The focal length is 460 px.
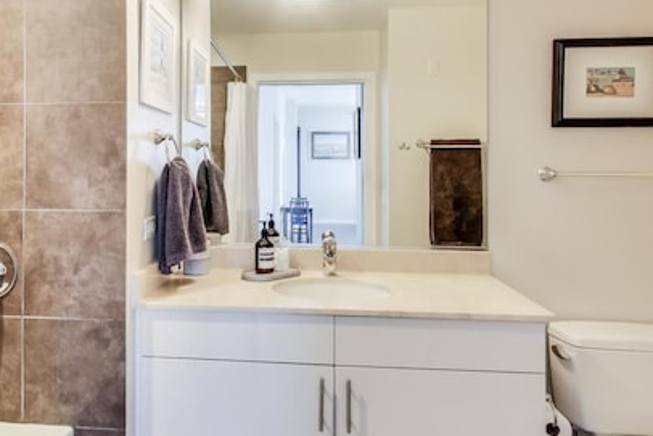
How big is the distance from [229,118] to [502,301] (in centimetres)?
125

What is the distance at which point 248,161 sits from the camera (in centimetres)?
194

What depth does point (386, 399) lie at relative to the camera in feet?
4.49

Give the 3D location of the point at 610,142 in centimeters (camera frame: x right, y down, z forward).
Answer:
(108, -30, 195)

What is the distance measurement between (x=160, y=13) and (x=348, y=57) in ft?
2.61

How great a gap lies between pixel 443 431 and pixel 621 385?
76 cm

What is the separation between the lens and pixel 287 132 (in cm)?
195

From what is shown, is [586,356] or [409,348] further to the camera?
[586,356]

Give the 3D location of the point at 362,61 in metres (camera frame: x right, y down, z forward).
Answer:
(0.14, -0.66, 1.94)

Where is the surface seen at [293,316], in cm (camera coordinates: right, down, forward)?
(-10, 28, 135)

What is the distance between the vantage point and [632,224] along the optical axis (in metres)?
1.96

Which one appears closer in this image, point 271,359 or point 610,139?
point 271,359

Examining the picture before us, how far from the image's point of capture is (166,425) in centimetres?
136

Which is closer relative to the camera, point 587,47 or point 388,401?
point 388,401

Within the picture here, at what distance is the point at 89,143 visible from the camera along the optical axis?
1293 millimetres

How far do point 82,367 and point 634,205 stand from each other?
6.80 ft

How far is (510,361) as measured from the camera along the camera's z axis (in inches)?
54.5

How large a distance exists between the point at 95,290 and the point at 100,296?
24mm

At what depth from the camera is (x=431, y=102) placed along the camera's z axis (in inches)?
76.3

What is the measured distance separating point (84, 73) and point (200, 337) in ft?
2.85

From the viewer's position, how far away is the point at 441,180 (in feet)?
6.40
